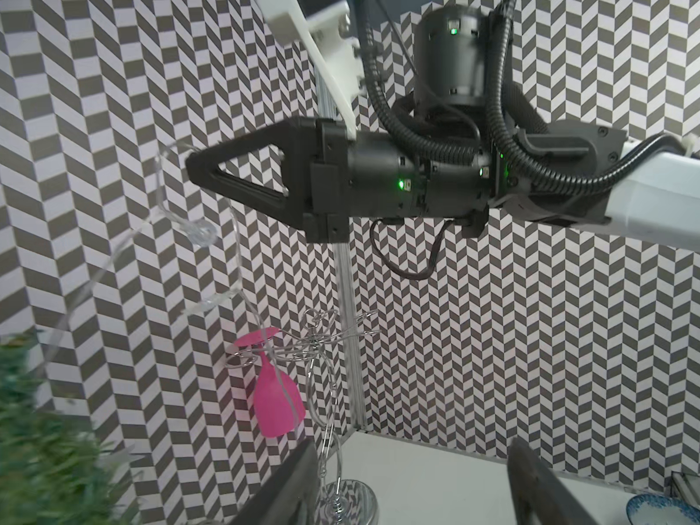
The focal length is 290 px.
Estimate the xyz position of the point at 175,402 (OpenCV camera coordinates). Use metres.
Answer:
(-0.261, 0.202, 0.481)

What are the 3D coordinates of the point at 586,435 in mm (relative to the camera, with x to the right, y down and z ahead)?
(511, 352, 555)

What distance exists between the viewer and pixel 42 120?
395 millimetres

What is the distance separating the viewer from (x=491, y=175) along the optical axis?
0.658 ft

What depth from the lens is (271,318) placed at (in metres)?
0.630

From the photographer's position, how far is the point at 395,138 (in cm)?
19.9

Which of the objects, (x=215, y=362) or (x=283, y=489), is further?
(x=215, y=362)

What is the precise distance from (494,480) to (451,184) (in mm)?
621

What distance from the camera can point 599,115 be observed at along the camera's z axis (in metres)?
0.478

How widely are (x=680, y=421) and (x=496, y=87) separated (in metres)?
0.726

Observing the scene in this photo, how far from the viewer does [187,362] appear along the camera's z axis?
0.499 meters

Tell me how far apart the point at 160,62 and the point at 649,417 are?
103.6cm

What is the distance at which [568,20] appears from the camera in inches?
19.15

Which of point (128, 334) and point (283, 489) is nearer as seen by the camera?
point (283, 489)

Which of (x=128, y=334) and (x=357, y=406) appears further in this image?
(x=357, y=406)

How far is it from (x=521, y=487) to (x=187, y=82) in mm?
625

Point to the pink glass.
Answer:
(275, 399)

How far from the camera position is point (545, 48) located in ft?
1.673
